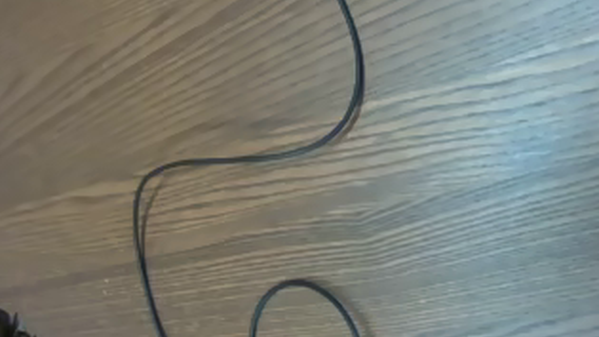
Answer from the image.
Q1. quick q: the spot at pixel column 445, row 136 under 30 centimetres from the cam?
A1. nope

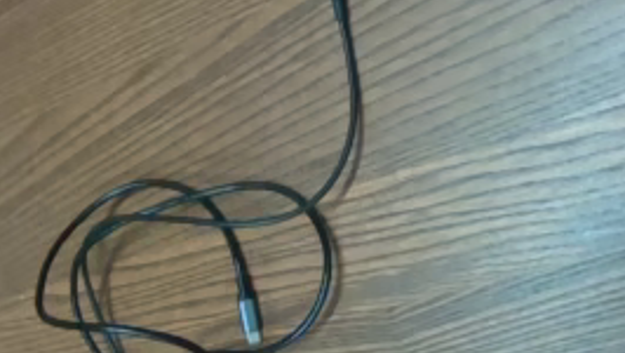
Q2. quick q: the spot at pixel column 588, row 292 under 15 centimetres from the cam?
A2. nope

